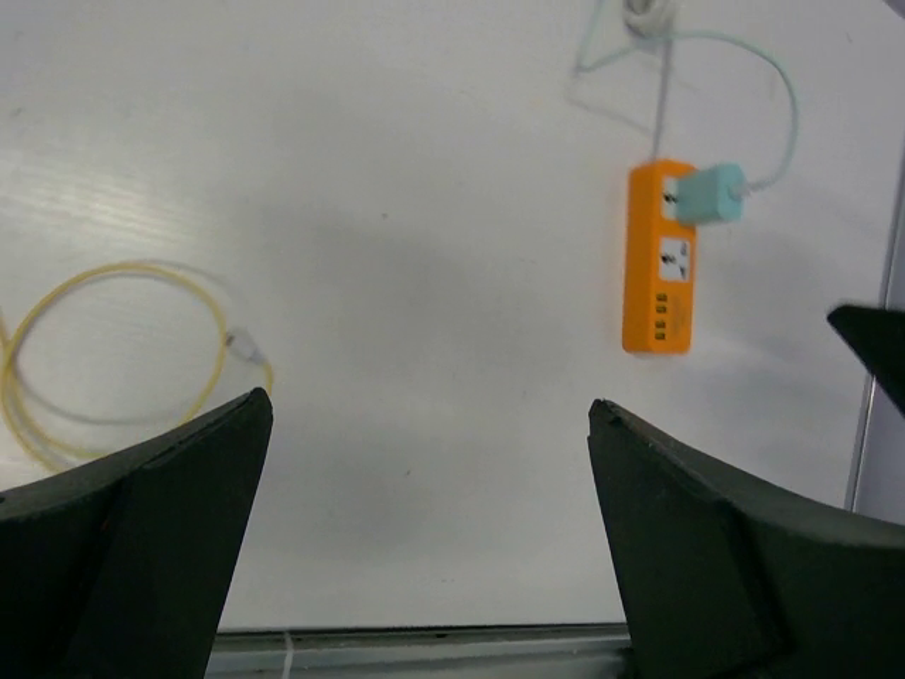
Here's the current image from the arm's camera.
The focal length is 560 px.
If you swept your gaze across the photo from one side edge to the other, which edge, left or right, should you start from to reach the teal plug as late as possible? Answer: Left.
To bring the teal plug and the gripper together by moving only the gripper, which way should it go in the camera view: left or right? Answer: Right.
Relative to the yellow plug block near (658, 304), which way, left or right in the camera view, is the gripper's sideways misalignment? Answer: Left.
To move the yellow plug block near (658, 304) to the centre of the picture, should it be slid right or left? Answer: Left.
